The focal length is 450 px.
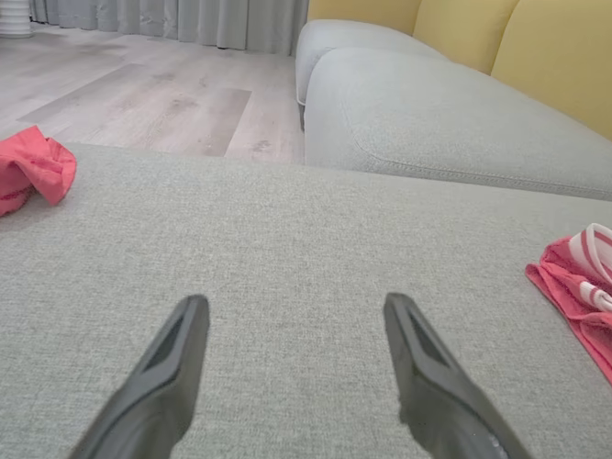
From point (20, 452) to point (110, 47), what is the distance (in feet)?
10.645

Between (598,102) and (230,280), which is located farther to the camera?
(598,102)

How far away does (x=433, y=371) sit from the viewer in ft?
0.258

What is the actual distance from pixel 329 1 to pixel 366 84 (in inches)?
79.83

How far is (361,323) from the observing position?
0.230m

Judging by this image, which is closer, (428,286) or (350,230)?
(428,286)

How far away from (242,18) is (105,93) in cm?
186.1

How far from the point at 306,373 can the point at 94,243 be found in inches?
6.08

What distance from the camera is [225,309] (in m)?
0.226

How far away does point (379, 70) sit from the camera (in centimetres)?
111.0

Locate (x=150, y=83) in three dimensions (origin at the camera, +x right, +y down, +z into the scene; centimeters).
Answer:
(-75.2, -70.1, 221.5)

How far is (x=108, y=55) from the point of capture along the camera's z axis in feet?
8.876

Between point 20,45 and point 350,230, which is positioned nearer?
point 350,230

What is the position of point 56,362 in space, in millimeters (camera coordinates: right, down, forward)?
(-108, 57, 185)

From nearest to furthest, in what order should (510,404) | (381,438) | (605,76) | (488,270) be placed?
1. (381,438)
2. (510,404)
3. (488,270)
4. (605,76)

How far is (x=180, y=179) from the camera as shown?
1.218 feet

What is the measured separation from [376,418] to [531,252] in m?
0.197

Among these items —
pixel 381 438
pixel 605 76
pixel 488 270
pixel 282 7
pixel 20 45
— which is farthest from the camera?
pixel 282 7

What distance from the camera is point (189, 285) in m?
0.239

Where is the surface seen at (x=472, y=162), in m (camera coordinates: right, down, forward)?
(0.235, -0.093, 0.653)

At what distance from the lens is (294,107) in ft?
7.174

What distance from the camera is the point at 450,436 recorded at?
0.230 feet

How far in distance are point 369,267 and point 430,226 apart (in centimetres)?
8.7
